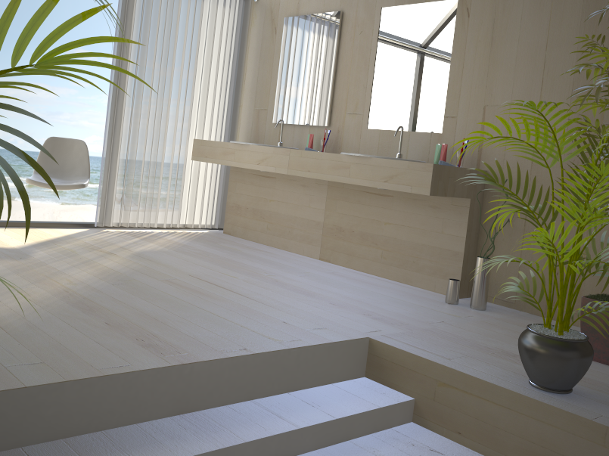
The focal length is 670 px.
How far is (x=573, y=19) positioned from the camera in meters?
3.61

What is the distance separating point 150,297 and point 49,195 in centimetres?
1251

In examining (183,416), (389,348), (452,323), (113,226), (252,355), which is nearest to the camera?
(183,416)

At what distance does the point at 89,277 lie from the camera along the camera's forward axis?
3434 millimetres

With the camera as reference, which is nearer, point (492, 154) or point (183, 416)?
point (183, 416)

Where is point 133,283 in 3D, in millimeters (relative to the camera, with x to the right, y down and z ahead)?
(-862, 276, 3413)

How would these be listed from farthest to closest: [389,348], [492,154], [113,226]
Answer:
1. [113,226]
2. [492,154]
3. [389,348]

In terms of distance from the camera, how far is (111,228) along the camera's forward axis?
526cm

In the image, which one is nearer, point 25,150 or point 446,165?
point 446,165

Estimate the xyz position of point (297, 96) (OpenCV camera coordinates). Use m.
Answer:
(-0.05, -1.04, 5.25)

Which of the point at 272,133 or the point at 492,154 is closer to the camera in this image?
the point at 492,154

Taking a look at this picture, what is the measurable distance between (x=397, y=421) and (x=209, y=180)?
11.3 feet

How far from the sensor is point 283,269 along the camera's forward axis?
14.2 ft

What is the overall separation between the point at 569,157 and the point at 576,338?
2.07ft

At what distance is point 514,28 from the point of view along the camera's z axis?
387 centimetres

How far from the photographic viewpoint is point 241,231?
18.3 ft

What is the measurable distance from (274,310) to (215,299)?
309 mm

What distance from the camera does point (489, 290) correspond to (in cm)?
400

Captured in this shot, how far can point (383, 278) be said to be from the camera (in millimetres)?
4410

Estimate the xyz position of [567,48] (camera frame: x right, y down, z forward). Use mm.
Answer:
(1454, -991, 3636)

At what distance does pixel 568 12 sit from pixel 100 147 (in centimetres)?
1283

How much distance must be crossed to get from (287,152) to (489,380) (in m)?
2.46

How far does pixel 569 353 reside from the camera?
7.64ft
